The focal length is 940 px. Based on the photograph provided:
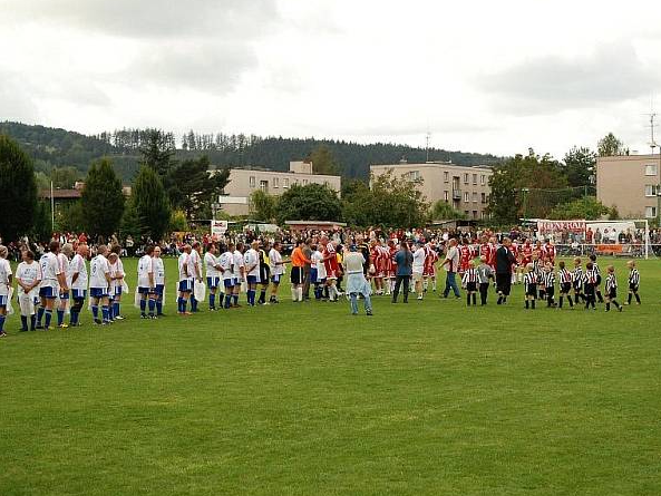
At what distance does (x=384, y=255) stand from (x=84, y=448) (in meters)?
21.8

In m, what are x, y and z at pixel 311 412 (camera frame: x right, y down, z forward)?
(-0.23, 2.04, 11.60)

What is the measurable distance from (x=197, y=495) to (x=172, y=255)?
60814 millimetres

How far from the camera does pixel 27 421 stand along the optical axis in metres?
11.3

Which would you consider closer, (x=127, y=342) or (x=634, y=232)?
(x=127, y=342)

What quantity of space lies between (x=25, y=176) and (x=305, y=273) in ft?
123

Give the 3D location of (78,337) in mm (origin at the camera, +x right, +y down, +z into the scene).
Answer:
(-5245, 1859, 19706)

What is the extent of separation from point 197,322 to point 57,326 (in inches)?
128

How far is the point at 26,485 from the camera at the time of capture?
28.5 ft

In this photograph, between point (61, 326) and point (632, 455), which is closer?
point (632, 455)

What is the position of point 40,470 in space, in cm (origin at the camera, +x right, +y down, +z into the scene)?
(-280, 216, 915)

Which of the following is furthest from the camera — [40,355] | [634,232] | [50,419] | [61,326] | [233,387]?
[634,232]

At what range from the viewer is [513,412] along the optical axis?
450 inches

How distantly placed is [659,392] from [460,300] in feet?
53.3

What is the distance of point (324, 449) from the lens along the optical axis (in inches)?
385

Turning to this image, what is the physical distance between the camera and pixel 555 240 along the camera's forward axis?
6413 centimetres

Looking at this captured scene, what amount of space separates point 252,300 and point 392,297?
4.44m

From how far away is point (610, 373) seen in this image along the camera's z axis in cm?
1426

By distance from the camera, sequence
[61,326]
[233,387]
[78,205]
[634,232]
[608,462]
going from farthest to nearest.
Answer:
[78,205], [634,232], [61,326], [233,387], [608,462]

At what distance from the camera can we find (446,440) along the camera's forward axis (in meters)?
10.1

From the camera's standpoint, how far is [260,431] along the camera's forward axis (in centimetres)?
1063

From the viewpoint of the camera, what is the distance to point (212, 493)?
8.38 m

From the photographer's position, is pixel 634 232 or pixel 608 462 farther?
pixel 634 232
